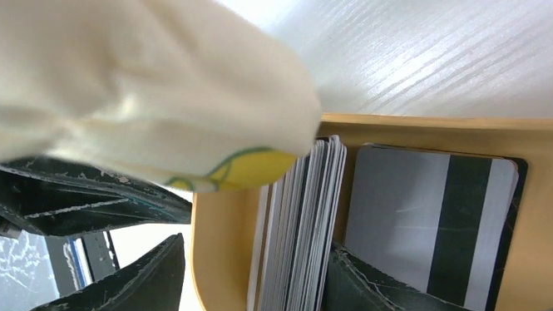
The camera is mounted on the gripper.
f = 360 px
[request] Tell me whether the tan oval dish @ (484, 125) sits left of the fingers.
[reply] No.
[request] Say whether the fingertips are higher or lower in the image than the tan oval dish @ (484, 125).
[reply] Lower.
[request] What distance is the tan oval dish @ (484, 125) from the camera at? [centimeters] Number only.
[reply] 10.1
